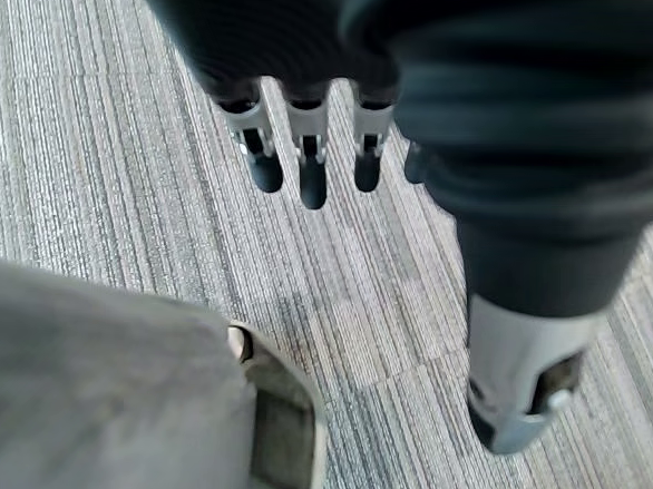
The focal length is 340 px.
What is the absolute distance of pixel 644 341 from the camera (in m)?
0.528

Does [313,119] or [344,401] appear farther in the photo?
[344,401]

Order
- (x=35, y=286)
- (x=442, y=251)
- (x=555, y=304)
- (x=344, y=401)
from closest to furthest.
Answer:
(x=555, y=304) < (x=35, y=286) < (x=344, y=401) < (x=442, y=251)

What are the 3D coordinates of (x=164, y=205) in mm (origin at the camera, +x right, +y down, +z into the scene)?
(-188, -45, 411)

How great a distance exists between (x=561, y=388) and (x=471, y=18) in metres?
0.069

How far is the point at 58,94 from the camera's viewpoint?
0.423m

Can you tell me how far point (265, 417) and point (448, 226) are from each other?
0.443 meters

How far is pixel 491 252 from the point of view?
55mm

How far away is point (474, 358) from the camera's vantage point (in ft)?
0.242

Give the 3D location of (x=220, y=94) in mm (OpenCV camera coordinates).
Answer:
(-31, -44, 105)

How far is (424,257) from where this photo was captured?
47.8 cm

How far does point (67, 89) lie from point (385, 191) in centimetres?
41.2

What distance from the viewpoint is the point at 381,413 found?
39.0cm

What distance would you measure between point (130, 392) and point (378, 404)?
0.329m

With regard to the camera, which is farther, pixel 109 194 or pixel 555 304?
pixel 109 194

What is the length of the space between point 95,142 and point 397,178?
387mm

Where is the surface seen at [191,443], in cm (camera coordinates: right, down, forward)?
(-4.9, 7.3, 12.3)

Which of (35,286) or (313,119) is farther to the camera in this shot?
(35,286)

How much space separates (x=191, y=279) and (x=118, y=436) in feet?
0.935

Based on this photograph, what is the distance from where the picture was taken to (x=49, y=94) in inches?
16.54

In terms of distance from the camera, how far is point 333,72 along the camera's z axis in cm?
7.4

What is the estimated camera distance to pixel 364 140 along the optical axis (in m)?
0.146

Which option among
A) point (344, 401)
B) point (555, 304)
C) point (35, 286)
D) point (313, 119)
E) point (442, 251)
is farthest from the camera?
point (442, 251)
